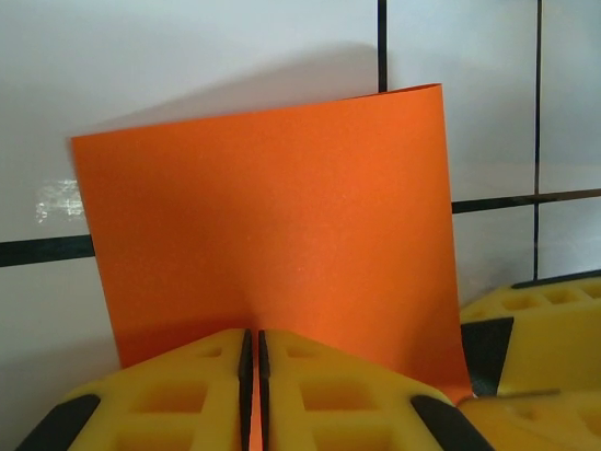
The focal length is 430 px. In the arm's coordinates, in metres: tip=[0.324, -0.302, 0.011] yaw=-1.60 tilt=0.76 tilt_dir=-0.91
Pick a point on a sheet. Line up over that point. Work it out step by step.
Sheet: at (268, 227)
Where the gripper would land: (246, 344)
Offset right in the image ≈ 0.004 m
Offset up in the image ≈ 0.026 m
Image right, in the arm's axes = (cos(yaw), sin(yaw)) = (cos(-1.60), sin(-1.60)) = (-0.029, -1.000)
Image up, in the arm's axes = (-sin(yaw), cos(yaw)) = (1.000, -0.029)
Move = offset right · image right + offset up · image up = 0.004 · (-0.029, -1.000) + 0.026 · (1.000, -0.029) = (0.026, -0.005) m
New position = tip + move = (0.324, -0.302) + (0.026, -0.005) = (0.350, -0.307) m
Length of the move = √(0.026² + (-0.005)²) = 0.026 m
Lined up already (within 0.02 m)? 0.026 ≥ 0.02, so no
